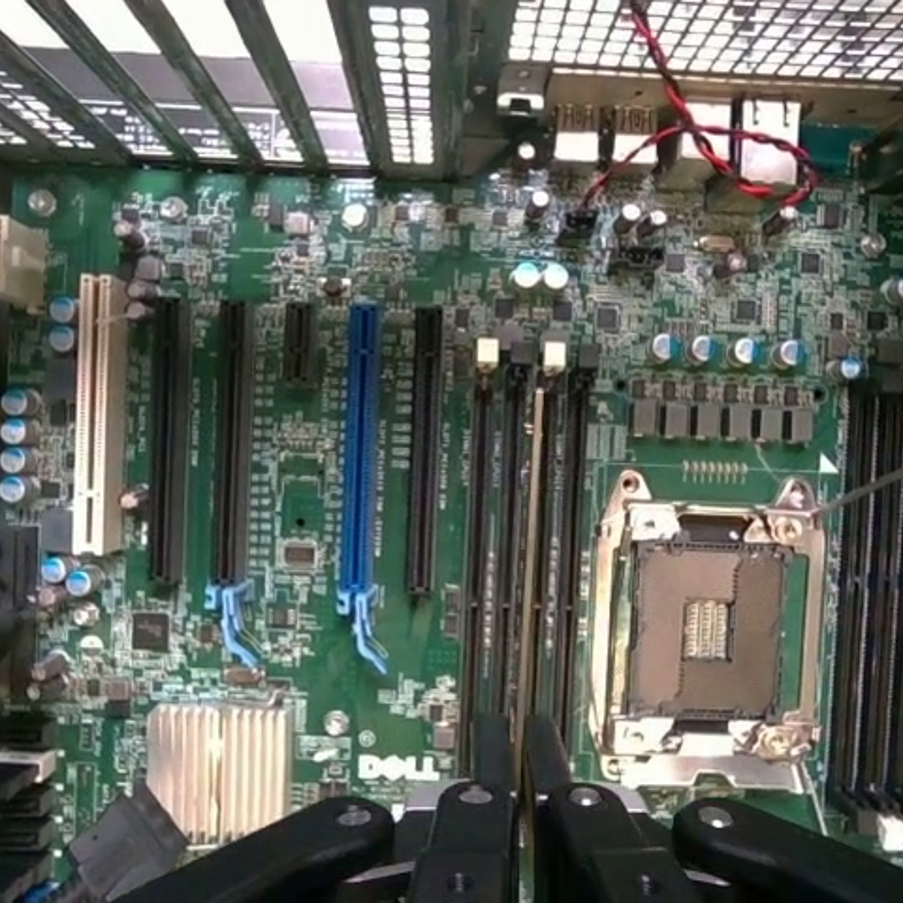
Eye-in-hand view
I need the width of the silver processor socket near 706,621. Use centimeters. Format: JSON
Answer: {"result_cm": 7.7}
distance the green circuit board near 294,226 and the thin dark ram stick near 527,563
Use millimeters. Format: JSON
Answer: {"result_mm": 133}
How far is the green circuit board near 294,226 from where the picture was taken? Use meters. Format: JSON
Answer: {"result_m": 0.239}
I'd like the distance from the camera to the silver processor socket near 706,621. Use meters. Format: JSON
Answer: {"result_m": 0.246}
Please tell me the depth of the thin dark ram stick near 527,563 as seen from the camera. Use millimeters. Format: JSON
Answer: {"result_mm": 241}
